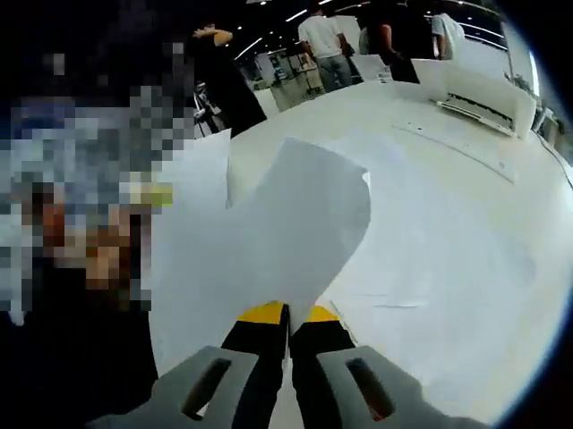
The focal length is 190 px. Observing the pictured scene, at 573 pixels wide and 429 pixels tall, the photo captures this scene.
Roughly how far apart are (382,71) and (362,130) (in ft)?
2.134

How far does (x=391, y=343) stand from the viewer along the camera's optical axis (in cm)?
10.8

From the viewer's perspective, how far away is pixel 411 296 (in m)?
0.127

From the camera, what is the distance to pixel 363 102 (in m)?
0.482

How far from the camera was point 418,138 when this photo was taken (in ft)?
0.880

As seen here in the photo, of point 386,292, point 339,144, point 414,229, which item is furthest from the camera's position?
point 339,144

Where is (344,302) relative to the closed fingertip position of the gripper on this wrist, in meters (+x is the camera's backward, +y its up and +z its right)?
(-0.021, -0.020, 0.039)

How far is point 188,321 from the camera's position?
0.178m

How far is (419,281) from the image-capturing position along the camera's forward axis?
0.132 m

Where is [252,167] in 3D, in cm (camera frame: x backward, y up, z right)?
(-38.7, 10.7, -7.4)

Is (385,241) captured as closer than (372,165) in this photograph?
Yes

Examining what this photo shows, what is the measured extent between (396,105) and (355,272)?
1.652ft

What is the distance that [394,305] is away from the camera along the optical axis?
0.130 metres

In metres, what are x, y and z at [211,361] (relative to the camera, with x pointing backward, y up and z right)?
(-0.051, -0.054, -0.028)

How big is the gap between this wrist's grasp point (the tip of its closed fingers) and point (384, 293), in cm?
7.6

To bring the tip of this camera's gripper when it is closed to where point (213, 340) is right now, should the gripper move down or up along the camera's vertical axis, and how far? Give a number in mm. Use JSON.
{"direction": "down", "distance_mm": 66}

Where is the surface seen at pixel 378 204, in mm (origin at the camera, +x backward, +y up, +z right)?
(-209, 16, 110)

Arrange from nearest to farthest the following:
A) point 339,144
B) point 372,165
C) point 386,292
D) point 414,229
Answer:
1. point 386,292
2. point 414,229
3. point 372,165
4. point 339,144

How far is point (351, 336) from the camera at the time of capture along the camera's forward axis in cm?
12.6

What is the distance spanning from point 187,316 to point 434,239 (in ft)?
0.957

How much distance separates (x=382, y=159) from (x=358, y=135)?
0.108 metres

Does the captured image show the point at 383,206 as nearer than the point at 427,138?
Yes

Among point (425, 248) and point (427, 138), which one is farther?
point (427, 138)

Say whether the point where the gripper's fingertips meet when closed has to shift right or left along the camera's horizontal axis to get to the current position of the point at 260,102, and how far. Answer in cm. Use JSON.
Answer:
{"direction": "left", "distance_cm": 29.0}

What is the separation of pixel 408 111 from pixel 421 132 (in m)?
0.144

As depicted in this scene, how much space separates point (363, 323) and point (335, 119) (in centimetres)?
46.5

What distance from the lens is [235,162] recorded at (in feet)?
1.461
